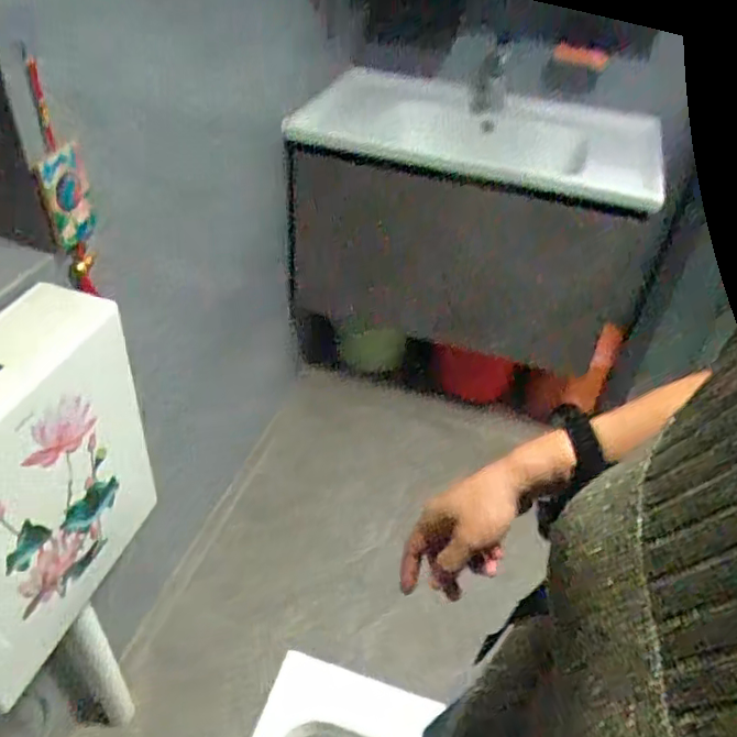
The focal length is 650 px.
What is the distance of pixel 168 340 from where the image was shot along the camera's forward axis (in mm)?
1396

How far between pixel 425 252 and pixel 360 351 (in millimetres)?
401

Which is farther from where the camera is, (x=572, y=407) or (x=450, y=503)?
(x=572, y=407)

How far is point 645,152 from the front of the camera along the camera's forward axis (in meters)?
1.544

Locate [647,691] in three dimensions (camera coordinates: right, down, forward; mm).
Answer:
(107, 124, 250)

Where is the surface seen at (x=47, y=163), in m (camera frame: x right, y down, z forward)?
(-0.390, -0.249, 0.794)

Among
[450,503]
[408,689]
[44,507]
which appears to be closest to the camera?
[450,503]

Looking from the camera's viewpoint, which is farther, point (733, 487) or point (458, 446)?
point (458, 446)

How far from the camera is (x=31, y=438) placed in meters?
0.708

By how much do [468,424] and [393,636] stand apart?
25.37 inches

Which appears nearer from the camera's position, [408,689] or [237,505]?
[408,689]

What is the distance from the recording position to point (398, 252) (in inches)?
60.70

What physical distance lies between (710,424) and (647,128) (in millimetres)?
1488

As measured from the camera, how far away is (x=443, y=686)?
1.348m

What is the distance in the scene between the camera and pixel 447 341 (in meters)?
1.738

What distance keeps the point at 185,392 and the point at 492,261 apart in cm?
78.9

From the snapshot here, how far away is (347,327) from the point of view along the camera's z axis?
5.676ft

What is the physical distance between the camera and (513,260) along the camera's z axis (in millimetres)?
1552

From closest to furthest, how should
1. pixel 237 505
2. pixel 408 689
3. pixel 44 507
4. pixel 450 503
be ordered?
pixel 450 503, pixel 44 507, pixel 408 689, pixel 237 505

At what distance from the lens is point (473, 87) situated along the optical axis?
5.656ft

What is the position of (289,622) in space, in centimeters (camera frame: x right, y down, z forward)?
(-17.2, 55.5, 143.1)

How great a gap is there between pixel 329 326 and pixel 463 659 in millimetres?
844

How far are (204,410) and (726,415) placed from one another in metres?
1.401
